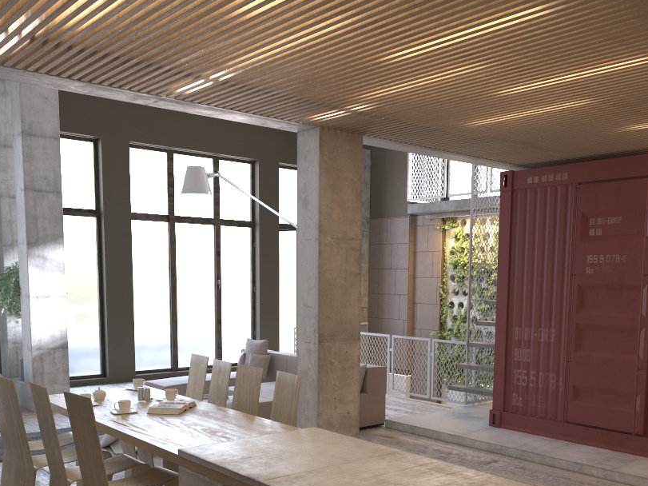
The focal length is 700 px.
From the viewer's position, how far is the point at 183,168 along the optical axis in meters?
13.8

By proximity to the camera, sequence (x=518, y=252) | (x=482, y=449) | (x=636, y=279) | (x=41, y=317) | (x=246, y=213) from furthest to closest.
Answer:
(x=246, y=213)
(x=41, y=317)
(x=518, y=252)
(x=482, y=449)
(x=636, y=279)

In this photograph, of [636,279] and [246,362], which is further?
[246,362]

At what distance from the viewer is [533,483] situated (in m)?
6.30

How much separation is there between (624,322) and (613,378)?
608 millimetres

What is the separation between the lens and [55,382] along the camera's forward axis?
391 inches

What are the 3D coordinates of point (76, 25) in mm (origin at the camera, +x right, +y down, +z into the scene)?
(-1336, -1153, 4118)

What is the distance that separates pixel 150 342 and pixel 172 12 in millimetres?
10099

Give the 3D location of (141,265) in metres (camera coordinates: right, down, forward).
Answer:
(-3.37, 0.44, 13.18)

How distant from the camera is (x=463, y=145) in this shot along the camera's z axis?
7315 mm

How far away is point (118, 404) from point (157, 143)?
28.5ft

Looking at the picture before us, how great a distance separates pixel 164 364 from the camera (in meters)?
13.4

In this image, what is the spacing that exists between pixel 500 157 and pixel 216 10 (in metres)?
4.77

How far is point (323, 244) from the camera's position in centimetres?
653

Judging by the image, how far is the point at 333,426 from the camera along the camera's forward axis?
653cm

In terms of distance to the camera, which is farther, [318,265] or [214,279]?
[214,279]

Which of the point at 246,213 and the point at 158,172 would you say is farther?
the point at 246,213

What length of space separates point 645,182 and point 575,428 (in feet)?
8.91

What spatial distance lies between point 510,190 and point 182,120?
286 inches

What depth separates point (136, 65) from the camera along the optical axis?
4850 mm

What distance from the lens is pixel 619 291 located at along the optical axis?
287 inches

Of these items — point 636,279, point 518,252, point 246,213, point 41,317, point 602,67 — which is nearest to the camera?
point 602,67

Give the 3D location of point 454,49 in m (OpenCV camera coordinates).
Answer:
(0.77, -1.12, 4.37)
